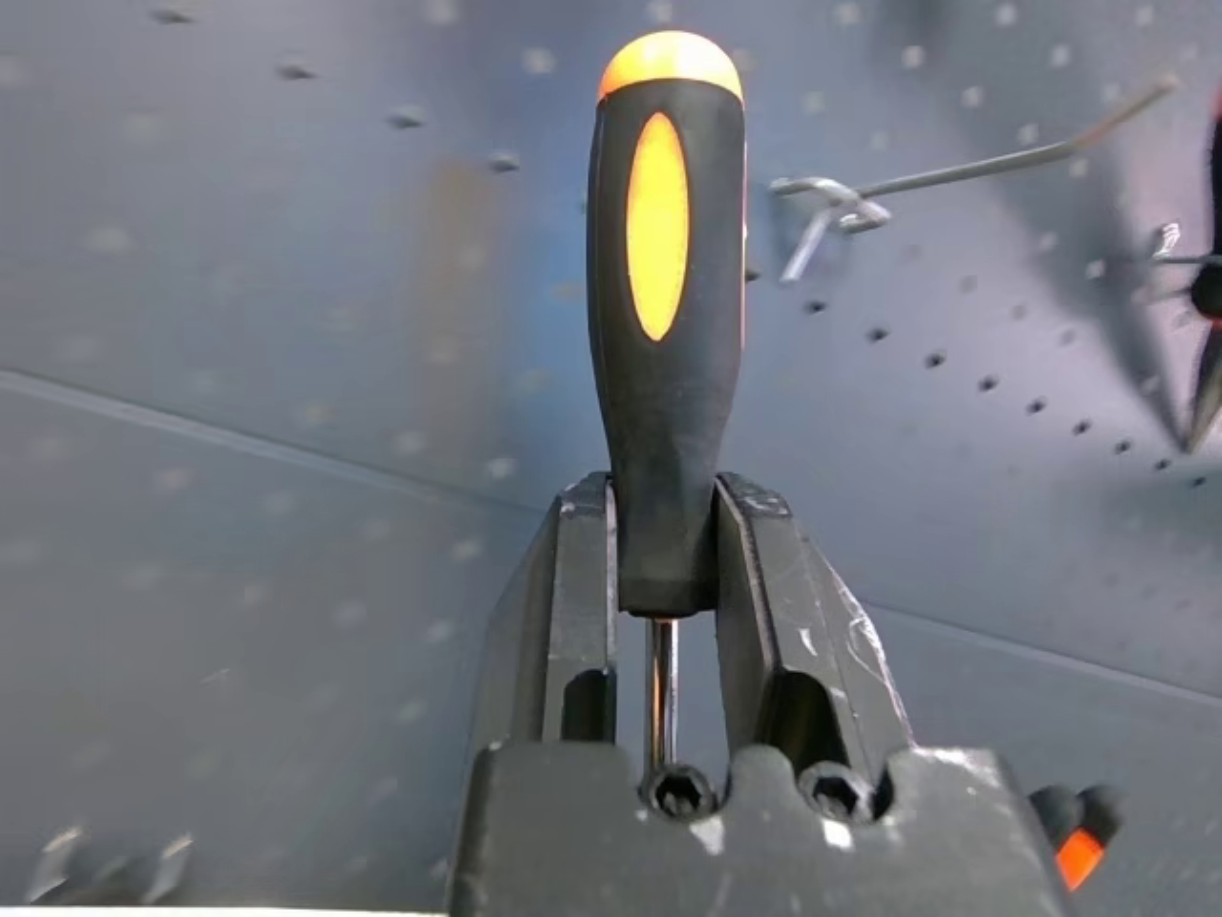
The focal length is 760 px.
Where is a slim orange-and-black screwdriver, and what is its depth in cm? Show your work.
Pixel: (669, 157)
Edges: (600, 399), (732, 399)
Span in the image = 732 - 600 = 132 px
Physical span: about 2.1 cm
Distance = focal length * physical span / span in the image = 760 * 2.1 / 132 = 12.1 cm
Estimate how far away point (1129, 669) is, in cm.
31.5
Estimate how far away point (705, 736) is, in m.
0.233
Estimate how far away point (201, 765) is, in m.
0.197
